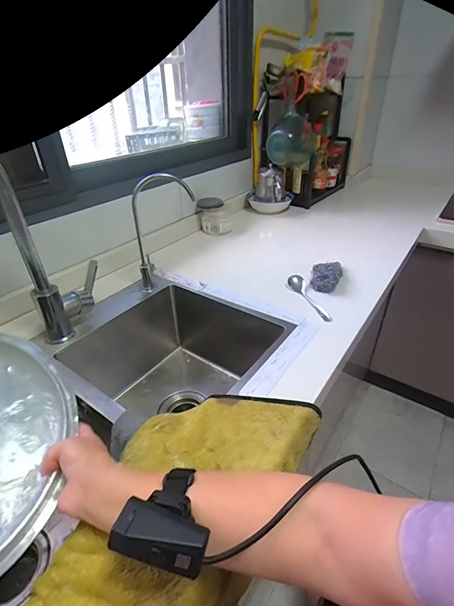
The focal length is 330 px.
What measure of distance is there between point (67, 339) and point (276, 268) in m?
0.84

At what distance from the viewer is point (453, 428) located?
1.29 metres

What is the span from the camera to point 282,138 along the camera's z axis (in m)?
1.07

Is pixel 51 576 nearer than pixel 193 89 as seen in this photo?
Yes

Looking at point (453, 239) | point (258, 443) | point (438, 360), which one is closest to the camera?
point (258, 443)

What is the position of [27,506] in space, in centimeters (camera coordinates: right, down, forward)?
(-20.9, 21.3, 34.6)

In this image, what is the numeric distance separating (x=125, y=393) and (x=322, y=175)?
1.08 meters

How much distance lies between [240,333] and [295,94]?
0.78 m

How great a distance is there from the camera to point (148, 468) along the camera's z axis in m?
0.38

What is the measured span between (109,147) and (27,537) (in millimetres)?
1625

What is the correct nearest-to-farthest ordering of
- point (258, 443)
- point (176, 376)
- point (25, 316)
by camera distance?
point (258, 443), point (25, 316), point (176, 376)

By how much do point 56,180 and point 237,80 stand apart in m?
0.69

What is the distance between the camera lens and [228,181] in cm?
117.3

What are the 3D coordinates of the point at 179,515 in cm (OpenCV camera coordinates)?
(-3.7, 16.6, 25.8)

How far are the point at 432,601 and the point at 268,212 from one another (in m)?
1.14

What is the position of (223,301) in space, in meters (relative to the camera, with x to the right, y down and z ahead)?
(-0.007, -0.004, 0.723)

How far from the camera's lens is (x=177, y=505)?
0.27 m

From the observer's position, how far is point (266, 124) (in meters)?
1.17

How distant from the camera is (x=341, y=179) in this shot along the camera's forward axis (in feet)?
4.64

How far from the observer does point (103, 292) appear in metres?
0.77

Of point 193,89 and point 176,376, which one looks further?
point 193,89

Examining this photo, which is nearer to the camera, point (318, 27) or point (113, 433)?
point (113, 433)

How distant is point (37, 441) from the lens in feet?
1.31
